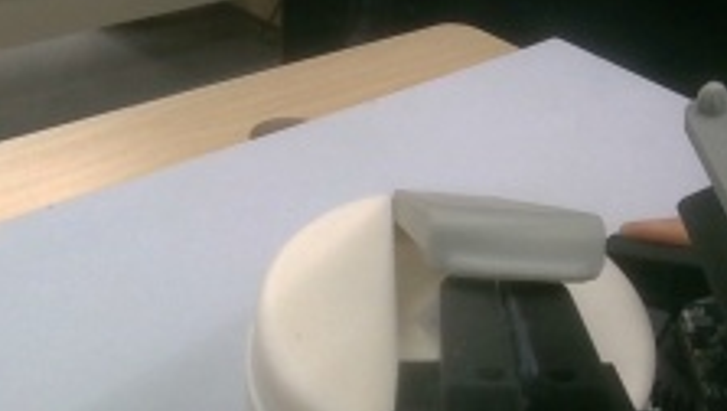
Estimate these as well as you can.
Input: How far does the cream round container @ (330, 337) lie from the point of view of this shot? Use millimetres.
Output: approximately 128 millimetres
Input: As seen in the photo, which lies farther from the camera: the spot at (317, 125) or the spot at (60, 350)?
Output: the spot at (317, 125)
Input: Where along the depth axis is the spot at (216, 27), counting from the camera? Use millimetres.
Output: approximately 2216 millimetres
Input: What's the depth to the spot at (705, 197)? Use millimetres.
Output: approximately 125 millimetres
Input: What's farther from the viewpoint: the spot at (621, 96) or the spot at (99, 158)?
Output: the spot at (621, 96)
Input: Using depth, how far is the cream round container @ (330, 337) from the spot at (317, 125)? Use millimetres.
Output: approximately 306 millimetres
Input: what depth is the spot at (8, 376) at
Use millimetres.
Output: approximately 261 millimetres
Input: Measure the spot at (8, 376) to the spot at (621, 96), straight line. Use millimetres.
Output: approximately 413 millimetres
